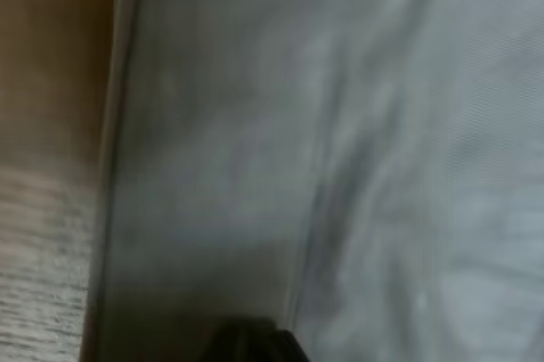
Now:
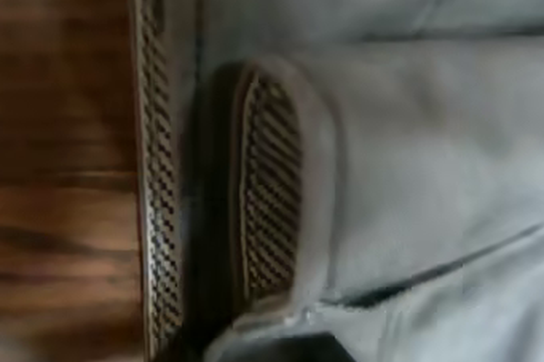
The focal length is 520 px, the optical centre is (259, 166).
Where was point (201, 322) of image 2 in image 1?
on the gripper
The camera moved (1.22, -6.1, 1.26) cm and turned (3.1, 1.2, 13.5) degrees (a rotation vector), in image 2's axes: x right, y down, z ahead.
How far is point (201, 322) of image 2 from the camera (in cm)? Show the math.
Same point in image 1: it moves with the camera, so can't triangulate
Depth ≈ 9.9 cm
